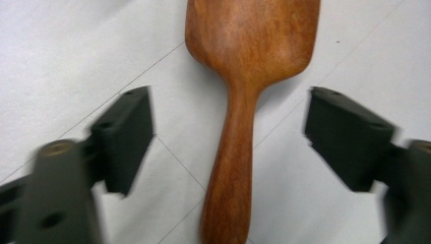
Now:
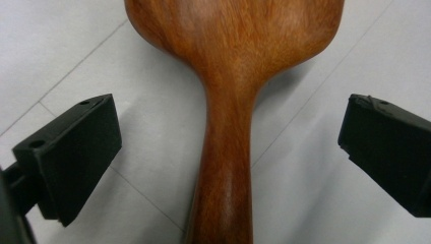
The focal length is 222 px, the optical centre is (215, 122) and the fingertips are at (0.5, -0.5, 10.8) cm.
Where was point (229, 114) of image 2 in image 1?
[241, 105]
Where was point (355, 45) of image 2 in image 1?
[329, 73]
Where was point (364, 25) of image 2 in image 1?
[336, 60]
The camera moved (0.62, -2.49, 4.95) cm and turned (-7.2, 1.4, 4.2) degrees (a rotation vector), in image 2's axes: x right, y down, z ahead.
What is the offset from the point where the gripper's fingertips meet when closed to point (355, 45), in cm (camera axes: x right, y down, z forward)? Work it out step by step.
In image 1: (329, 73)
Lens distortion: small
Corrected for the turn = (329, 73) rotated by (7.2, -1.4, -4.2) degrees = (321, 35)
Parallax in x = 321 − 355 = -34 px
Pixels from centre = 321 − 215 = 106 px
Depth = (focal length × move right − pixels from centre × move ahead) ÷ parallax = (222 × 0.62 − 106 × 4.95) ÷ (-34) = (137.64 − 524.7) ÷ (-34) = -387.06 ÷ (-34) = 11.4 cm
Right of the camera = (x − centre x) × depth ÷ focal length = (355 − 215) × 11.4 ÷ 222 = 7.2 cm
Down from the camera = (y − centre y) × depth ÷ focal length = (45 − 122) × 11.4 ÷ 222 = -4.0 cm
From the fingertips = (right, down, depth) − fingertips = (7.2, -4.0, 11.4) − (0.5, -0.5, 10.8) = (6.7, -3.5, 0.6) cm
Between the fingers? no
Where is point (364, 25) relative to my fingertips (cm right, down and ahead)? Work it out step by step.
In image 1: (336, 60)
Lens distortion: small
Corrected for the turn = (336, 60) rotated by (7.2, -1.4, -4.2) degrees = (328, 21)
Parallax in x = 328 − 364 = -36 px
Pixels from centre = 328 − 215 = 113 px
Depth = (focal length × move right − pixels from centre × move ahead) ÷ parallax = (222 × 0.62 − 113 × 4.95) ÷ (-36) = (137.64 − 559.35) ÷ (-36) = -421.71 ÷ (-36) = 11.7 cm
Right of the camera ≈ 8.0 cm
Down from the camera ≈ -5.2 cm
From the fingertips = (right, down, depth) − fingertips = (8.0, -5.2, 11.7) − (0.5, -0.5, 10.8) = (7.5, -4.7, 0.9) cm
Between the fingers? no
